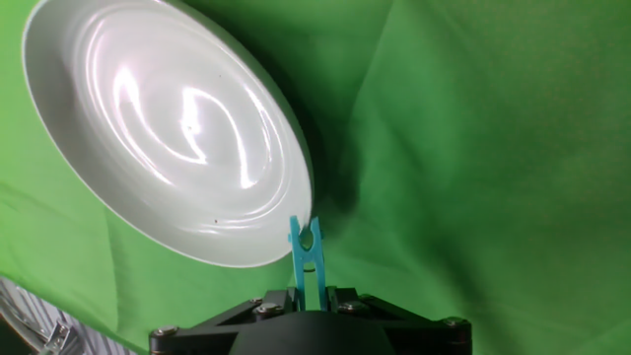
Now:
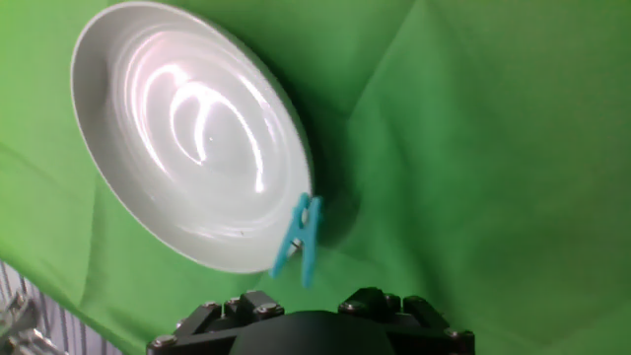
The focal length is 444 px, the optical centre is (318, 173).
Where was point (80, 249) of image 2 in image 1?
[107, 279]
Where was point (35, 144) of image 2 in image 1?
[41, 185]
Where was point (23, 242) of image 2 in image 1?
[52, 277]
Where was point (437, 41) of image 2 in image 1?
[428, 33]
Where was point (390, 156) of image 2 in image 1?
[397, 158]
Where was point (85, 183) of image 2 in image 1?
[97, 217]
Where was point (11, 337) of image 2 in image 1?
out of view
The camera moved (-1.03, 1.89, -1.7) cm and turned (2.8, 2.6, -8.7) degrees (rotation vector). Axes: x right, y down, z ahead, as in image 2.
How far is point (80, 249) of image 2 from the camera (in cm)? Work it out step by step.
Match in image 1: (107, 279)
Lens distortion: small
Corrected for the turn = (107, 279) rotated by (-2.8, -2.6, 8.7) degrees = (63, 269)
Parallax in y = 269 − 249 = 20 px
Pixels from centre = 269 − 173 = 96 px
Depth = (focal length × move down − pixels from centre × move ahead) ÷ parallax = (444 × 1.89 − 96 × (-1.7)) ÷ 20 = (839.16 − (-163.2)) ÷ 20 = 1002.36 ÷ 20 = 50.1 cm
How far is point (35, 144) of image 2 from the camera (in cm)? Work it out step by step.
Match in image 1: (41, 185)
Lens distortion: small
Corrected for the turn = (41, 185) rotated by (-2.8, -2.6, 8.7) degrees = (12, 162)
Parallax in x = 12 − 35 = -23 px
Pixels from centre = 12 − 318 = -306 px
Depth = (focal length × move right − pixels from centre × move ahead) ÷ parallax = (444 × (-1.03) − (-306) × (-1.7)) ÷ (-23) = (-457.32 − 520.2) ÷ (-23) = -977.52 ÷ (-23) = 42.5 cm
